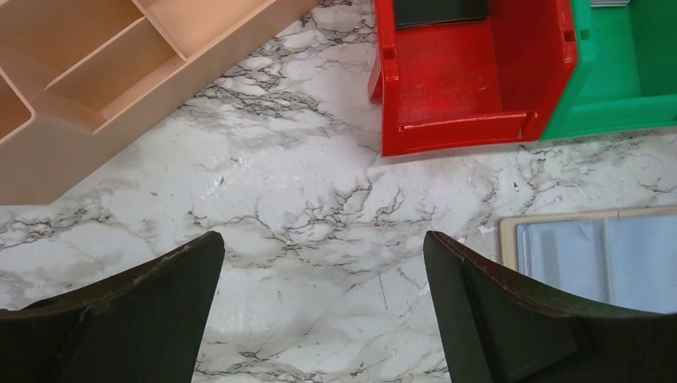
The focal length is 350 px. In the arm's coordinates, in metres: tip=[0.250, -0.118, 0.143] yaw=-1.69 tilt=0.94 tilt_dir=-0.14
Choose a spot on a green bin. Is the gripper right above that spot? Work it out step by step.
Green bin: pixel (607, 81)
Going straight down, the gripper lands at: (326, 230)
Gap right in the image: about 0.237 m
Gap up in the image: about 0.123 m
Image right, in the arm's axes = (cos(yaw), sin(yaw)) = (cos(-1.69), sin(-1.69)) = (-0.119, -0.993)
Image up, in the arm's axes = (-sin(yaw), cos(yaw)) = (0.993, -0.119)
Move = gap right * image right + gap up * image up = 0.237 * (-0.119, -0.993) + 0.123 * (0.993, -0.119) = (0.094, -0.250) m
Target = tip + move = (0.250, -0.118) + (0.094, -0.250) = (0.344, -0.368) m
Distance to move = sqrt(0.094^2 + (-0.250)^2) = 0.267 m
Lined up (within 0.02 m)? 0.267 >= 0.02, so no
